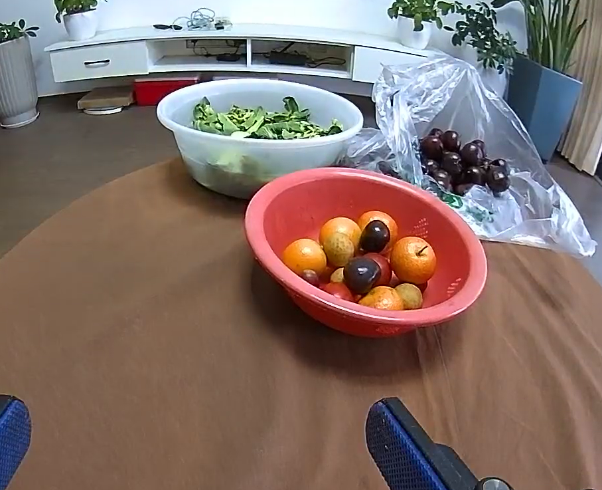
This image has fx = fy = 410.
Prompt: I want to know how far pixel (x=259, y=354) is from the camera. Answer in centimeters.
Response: 27.9 cm

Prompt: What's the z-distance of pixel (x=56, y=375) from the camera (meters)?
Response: 0.234 m

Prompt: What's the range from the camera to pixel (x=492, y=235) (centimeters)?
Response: 39.0 cm

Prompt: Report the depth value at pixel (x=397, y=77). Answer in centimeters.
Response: 43.7 cm

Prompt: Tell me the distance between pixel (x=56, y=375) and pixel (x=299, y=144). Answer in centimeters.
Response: 27.9 cm

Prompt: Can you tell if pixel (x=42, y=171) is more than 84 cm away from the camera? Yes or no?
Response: yes

